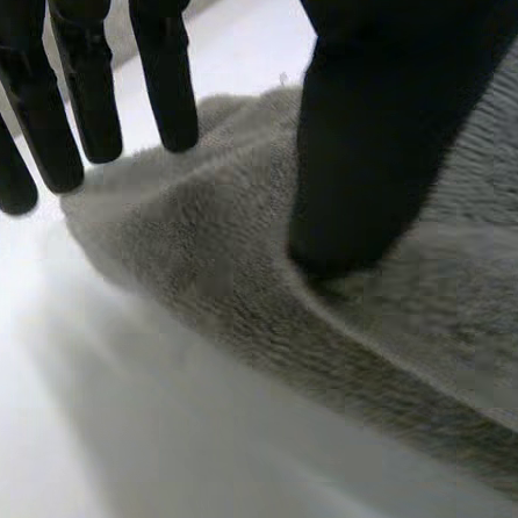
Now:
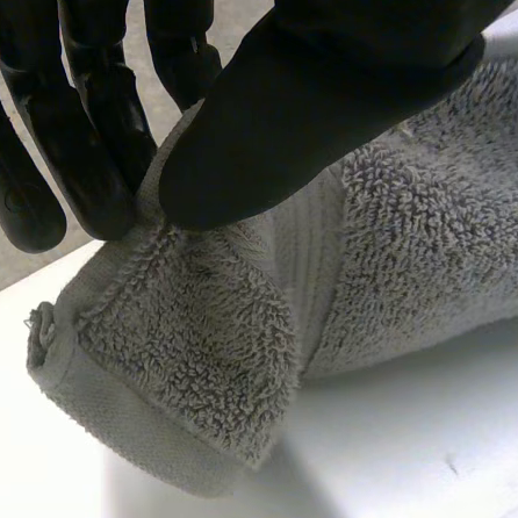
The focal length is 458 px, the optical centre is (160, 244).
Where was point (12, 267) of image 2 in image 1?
out of view
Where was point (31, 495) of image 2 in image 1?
out of view
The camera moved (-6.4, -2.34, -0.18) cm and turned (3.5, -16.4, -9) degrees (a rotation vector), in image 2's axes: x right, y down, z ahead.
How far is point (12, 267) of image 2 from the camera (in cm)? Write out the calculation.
In image 1: out of view, so can't triangulate
Depth ≈ 64.8 cm
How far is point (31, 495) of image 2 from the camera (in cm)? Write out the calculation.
In image 1: out of view, so can't triangulate
Depth ≈ 27.8 cm
